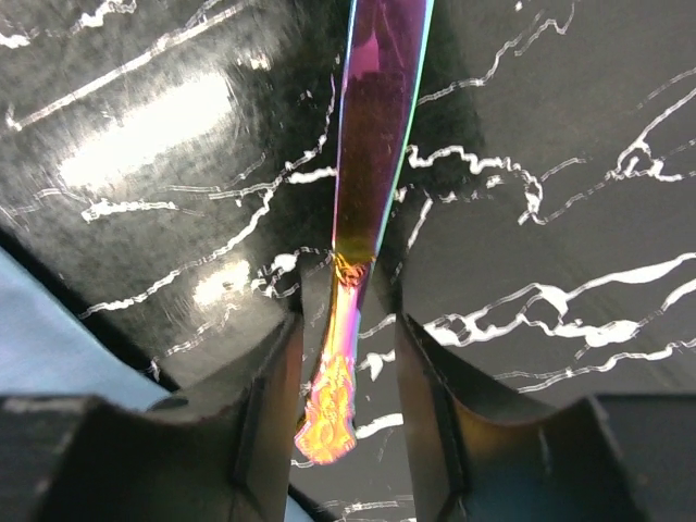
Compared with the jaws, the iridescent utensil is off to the right.
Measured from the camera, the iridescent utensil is 100 mm away.
